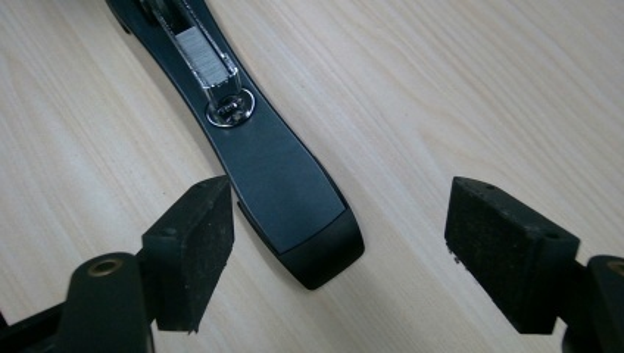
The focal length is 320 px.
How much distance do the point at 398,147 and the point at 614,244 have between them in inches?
5.69

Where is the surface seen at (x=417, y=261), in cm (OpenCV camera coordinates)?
(6.1, 4.8, 18.2)

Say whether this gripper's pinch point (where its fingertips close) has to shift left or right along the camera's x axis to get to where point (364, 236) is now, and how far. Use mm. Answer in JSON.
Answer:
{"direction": "right", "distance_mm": 22}

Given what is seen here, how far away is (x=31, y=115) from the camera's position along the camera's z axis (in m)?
0.183

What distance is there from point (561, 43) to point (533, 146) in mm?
84

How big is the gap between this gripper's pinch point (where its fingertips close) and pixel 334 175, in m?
0.078

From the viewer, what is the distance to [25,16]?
0.644 feet

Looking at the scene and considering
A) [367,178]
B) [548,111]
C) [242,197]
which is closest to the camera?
[242,197]

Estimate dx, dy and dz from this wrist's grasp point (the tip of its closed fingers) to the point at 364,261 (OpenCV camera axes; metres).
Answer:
(0.021, 0.039, 0.068)

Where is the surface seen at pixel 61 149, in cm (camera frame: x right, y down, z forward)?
(-14.2, -1.6, 18.0)

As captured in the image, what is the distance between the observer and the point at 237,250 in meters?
0.175

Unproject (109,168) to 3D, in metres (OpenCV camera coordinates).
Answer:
(-0.114, -0.005, 0.180)

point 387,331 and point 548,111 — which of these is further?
point 548,111

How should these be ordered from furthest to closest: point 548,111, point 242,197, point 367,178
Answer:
point 548,111, point 367,178, point 242,197

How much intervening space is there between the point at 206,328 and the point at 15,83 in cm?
18.1

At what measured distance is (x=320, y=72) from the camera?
20.3 cm

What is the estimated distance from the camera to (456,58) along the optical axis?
21.4 cm

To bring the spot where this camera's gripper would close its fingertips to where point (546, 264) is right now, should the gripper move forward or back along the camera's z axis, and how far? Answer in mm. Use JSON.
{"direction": "back", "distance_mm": 45}

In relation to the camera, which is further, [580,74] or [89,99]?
[580,74]

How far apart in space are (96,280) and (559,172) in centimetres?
24.5

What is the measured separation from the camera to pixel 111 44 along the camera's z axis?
0.197 meters

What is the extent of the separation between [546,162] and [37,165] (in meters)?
0.305

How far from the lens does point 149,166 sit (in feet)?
0.597

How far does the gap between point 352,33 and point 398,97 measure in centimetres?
5.4

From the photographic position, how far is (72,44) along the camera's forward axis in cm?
19.5

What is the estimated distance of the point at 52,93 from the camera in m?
0.187

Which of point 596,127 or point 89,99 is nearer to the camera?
point 89,99
